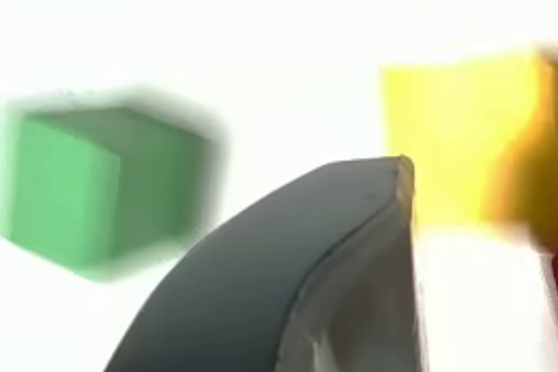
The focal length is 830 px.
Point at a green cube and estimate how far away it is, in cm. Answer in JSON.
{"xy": [108, 182], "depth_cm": 22.7}
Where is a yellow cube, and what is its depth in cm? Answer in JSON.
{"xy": [499, 134], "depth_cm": 17.9}
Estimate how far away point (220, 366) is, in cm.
8.2
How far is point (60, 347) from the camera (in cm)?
30.6
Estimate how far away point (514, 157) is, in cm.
17.9
